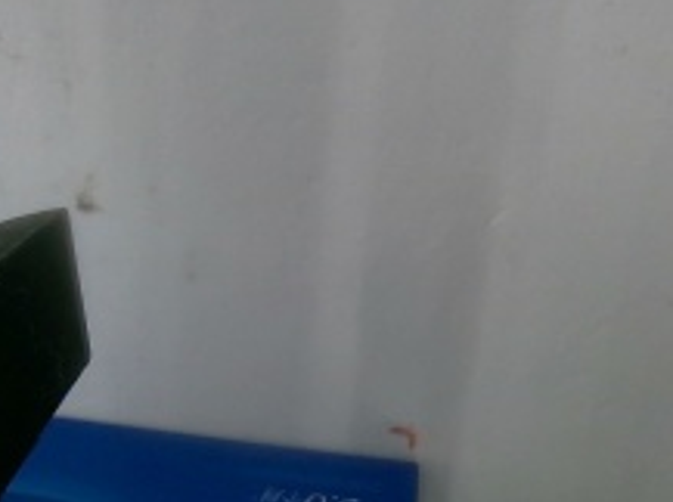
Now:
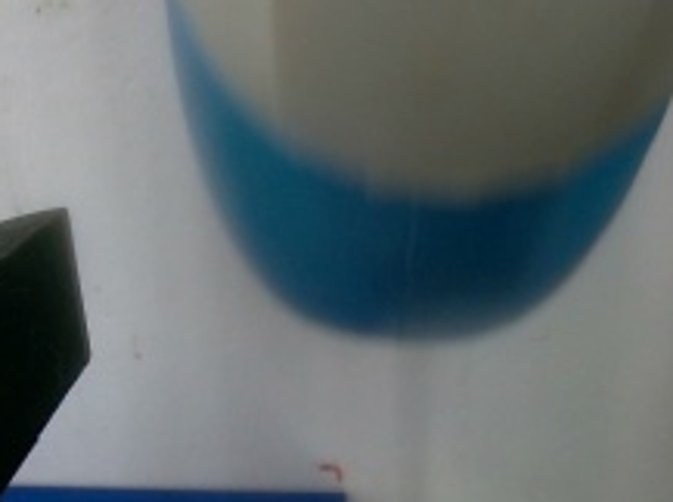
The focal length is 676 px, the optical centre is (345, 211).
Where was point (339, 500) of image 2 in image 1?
[412, 470]
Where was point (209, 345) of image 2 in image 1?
[278, 272]
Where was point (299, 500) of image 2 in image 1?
[363, 464]
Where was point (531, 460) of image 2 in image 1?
[644, 447]
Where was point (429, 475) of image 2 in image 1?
[519, 452]
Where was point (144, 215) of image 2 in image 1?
[220, 105]
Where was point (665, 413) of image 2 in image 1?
out of view
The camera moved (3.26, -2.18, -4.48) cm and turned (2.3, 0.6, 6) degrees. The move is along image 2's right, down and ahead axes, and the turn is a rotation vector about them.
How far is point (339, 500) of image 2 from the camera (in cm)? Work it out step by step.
Same point in image 1: (412, 470)
Lens distortion: small
Without the rotation = (412, 470) rotated by (-2.3, -0.6, -6) degrees = (434, 493)
Disparity in x = 434 - 339 = 95 px
Pixels from centre = 434 - 345 = 89 px
Depth = (focal length * move right - pixels from centre * move ahead) / disparity = (676 * 3.26 - 89 * (-4.48)) / 95 = (2203.76 - (-398.72)) / 95 = 2602.48 / 95 = 27.4 cm
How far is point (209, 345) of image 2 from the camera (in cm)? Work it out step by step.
Same point in image 1: (278, 272)
Lens distortion: small
Without the rotation = (278, 272) rotated by (-2.3, -0.6, -6) degrees = (279, 307)
Disparity in x = 279 - 209 = 70 px
Pixels from centre = 279 - 345 = -66 px
Depth = (focal length * move right - pixels from centre * move ahead) / disparity = (676 * 3.26 - (-66) * (-4.48)) / 70 = (2203.76 - 295.68) / 70 = 1908.08 / 70 = 27.3 cm
